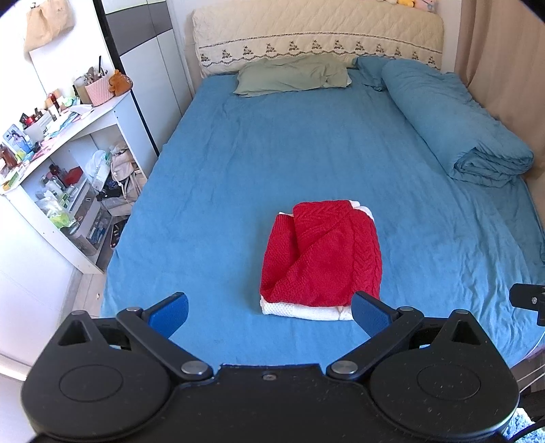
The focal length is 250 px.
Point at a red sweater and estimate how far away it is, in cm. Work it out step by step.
Position in the image: (322, 254)
Endpoints: (264, 255), (380, 252)
Size in the image = √((380 - 264)² + (255 - 252)²) = 116 px
Physical size ≈ 27.6 cm
Distance = focal length × physical size / size in the image = 250 × 27.6 / 116 = 59.5 cm
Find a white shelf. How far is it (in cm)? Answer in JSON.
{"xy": [78, 164], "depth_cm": 105.2}
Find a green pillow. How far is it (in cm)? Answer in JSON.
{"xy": [293, 76], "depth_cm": 122.0}
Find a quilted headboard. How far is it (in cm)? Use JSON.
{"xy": [317, 37], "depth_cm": 126.8}
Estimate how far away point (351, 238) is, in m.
0.570
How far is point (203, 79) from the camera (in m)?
1.448
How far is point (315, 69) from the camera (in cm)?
121.0
